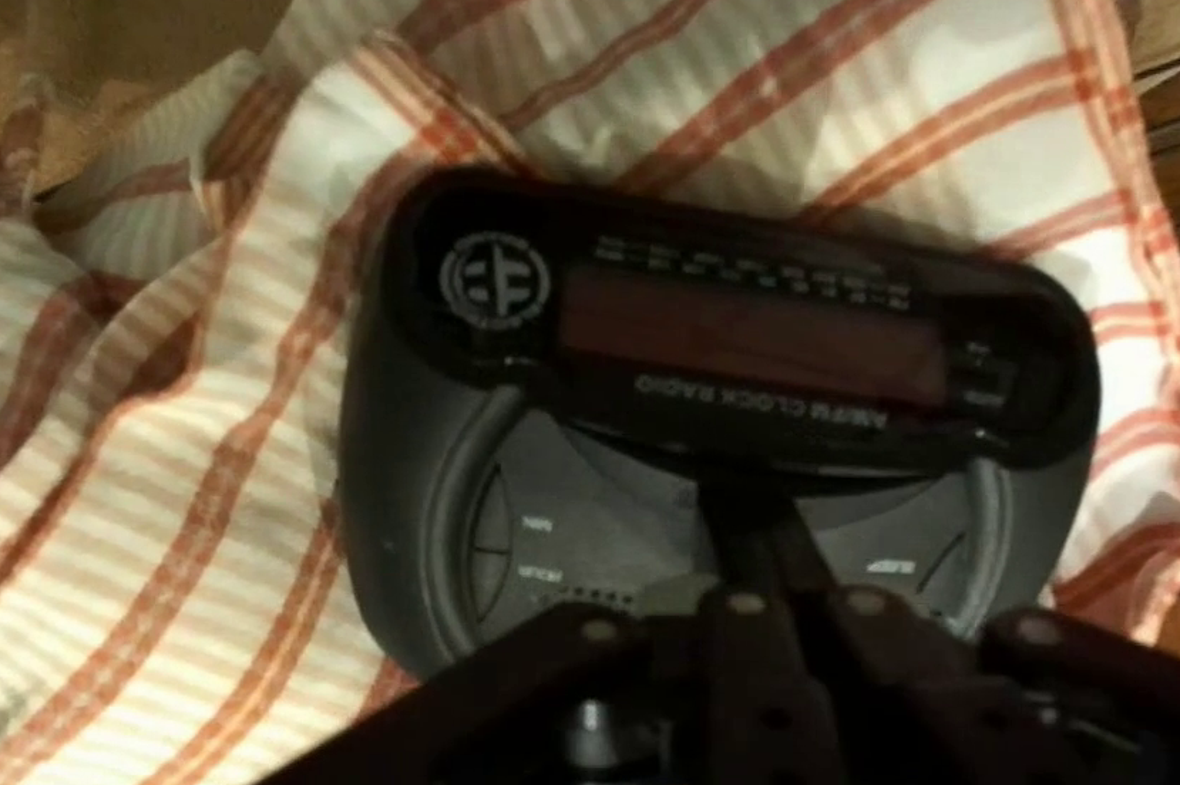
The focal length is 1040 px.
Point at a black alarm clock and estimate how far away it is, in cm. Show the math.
Location: (621, 347)
Edge pixels: (342, 404), (1069, 526)
Size in the image = √((1069 − 342)² + (526 − 404)²) = 737 px
Real size ≈ 13.6 cm
Depth = focal length × real size ÷ size in the image = 1040 × 13.6 ÷ 737 = 19.2 cm
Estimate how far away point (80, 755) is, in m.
0.204
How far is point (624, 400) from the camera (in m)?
0.176
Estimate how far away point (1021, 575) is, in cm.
19.5
